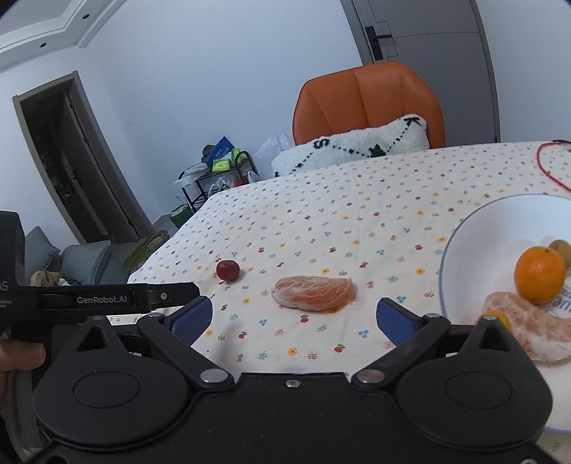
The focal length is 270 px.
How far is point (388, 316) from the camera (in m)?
0.114
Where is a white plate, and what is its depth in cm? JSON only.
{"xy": [482, 252], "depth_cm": 17.3}
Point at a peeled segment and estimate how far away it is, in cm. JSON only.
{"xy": [308, 293], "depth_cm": 21.0}
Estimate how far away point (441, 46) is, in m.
1.172
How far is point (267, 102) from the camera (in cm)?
175.1
